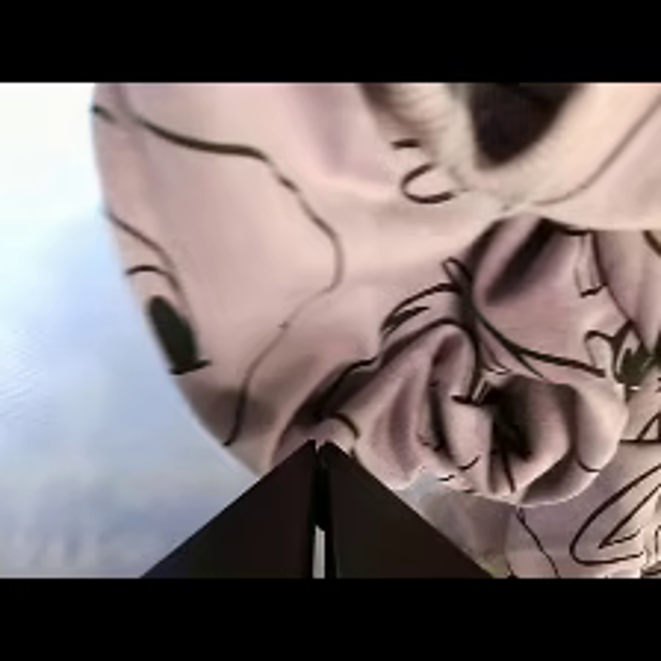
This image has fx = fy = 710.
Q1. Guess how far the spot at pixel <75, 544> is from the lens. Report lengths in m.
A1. ~0.16 metres

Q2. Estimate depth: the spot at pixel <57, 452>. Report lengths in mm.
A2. ~151 millimetres

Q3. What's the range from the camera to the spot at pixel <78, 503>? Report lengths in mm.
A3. ~161 millimetres

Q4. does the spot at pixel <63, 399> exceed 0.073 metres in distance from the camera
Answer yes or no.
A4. yes

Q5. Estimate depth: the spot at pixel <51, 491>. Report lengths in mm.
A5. ~154 millimetres

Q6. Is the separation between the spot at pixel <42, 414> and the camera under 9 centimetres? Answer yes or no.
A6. no

